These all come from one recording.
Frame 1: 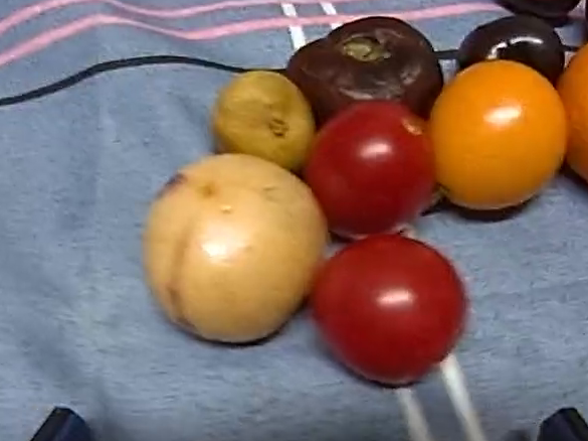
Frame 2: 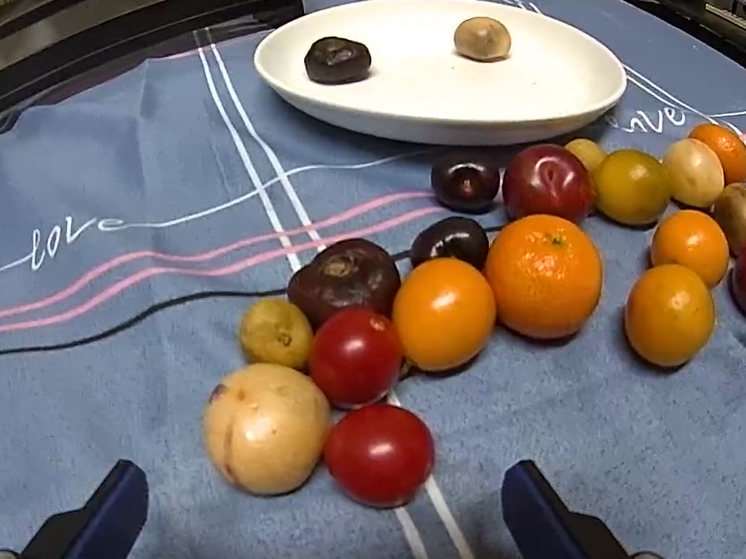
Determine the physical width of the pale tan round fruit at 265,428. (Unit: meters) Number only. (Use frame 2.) 0.037
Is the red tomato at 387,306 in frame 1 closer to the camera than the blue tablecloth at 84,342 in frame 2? Yes
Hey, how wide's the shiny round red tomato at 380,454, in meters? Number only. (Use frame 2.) 0.030
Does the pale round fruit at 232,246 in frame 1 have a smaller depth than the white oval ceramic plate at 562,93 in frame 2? Yes
